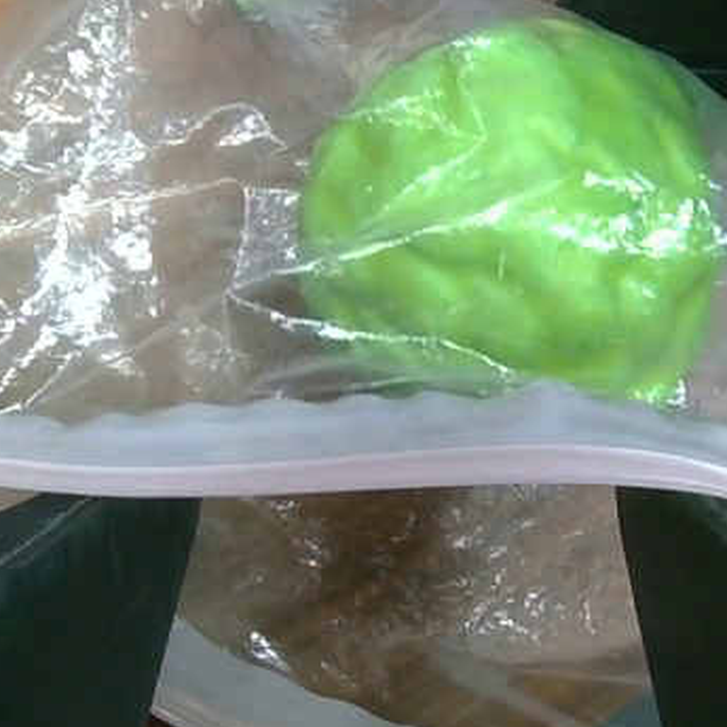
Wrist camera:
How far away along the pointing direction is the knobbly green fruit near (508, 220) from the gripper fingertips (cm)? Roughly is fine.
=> Approx. 1 centimetre.
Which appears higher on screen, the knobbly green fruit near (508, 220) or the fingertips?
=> The knobbly green fruit near (508, 220) is higher in the picture.
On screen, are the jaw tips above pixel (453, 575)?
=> Yes.
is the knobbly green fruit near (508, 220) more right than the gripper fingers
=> Yes
